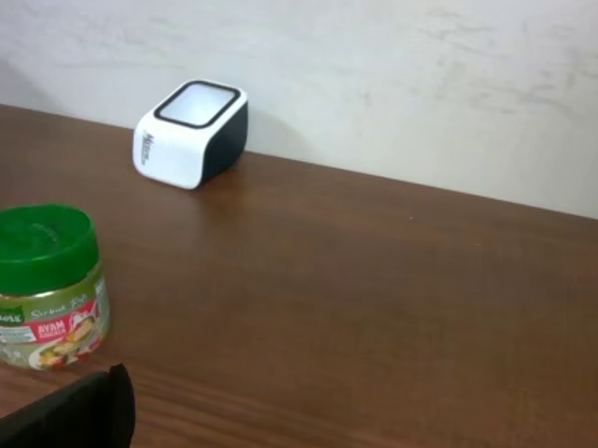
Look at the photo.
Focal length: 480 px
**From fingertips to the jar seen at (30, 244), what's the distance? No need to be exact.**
Measured from the fingertips, the jar seen at (30, 244) is 254 mm away.

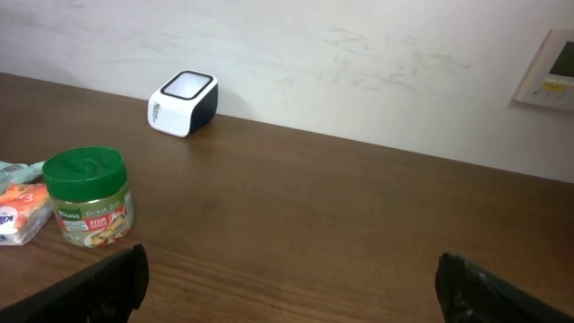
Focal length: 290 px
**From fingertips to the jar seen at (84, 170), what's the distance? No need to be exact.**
Measured from the fingertips, the jar seen at (84, 170) is 254 mm away.

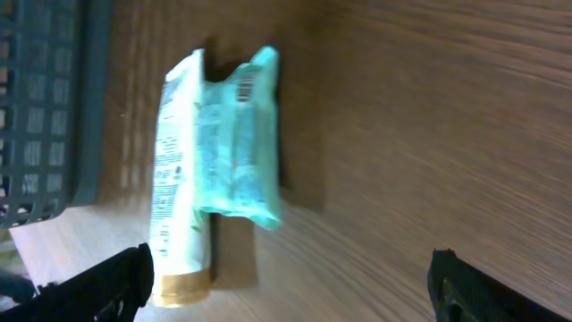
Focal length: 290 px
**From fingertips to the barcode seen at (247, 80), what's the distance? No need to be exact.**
Measured from the fingertips, the barcode seen at (247, 80) is 154 mm away.

